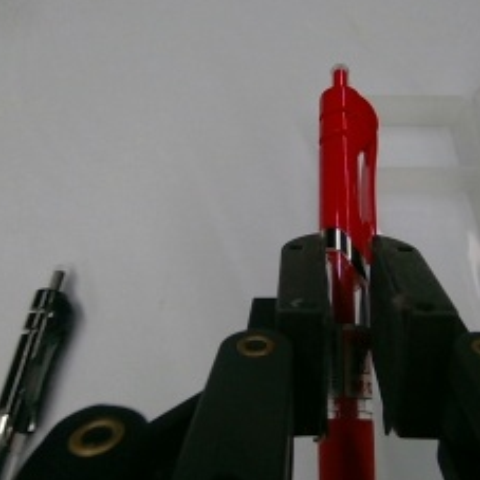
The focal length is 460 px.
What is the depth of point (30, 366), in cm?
16.2
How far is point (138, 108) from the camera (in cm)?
22.7
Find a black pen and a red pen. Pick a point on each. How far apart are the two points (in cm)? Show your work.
Black pen: pixel (47, 328), depth ~ 16.9 cm
Red pen: pixel (347, 119), depth ~ 10.4 cm
Offset across the image ~ 12.0 cm
Depth offset = 16.9 - 10.4 = 6.5 cm
Distance = sqrt(offset across the image**2 + depth offset**2) = sqrt(12.0**2 + 6.5**2) = 13.6 cm
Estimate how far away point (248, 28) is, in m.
0.261
